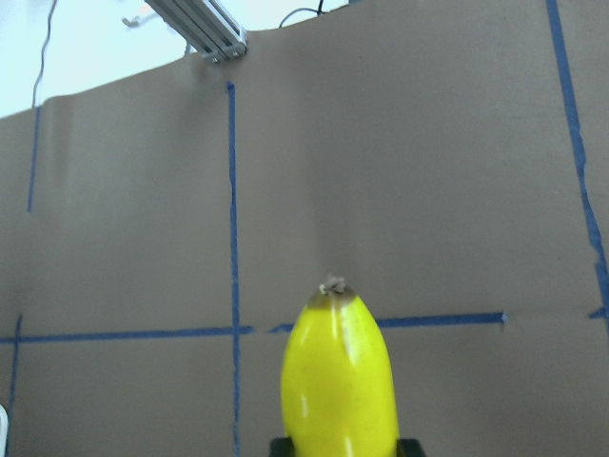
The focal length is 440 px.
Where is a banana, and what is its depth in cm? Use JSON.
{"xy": [339, 411], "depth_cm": 13.4}
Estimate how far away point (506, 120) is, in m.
0.469
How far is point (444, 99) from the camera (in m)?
0.499
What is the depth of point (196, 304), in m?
0.573
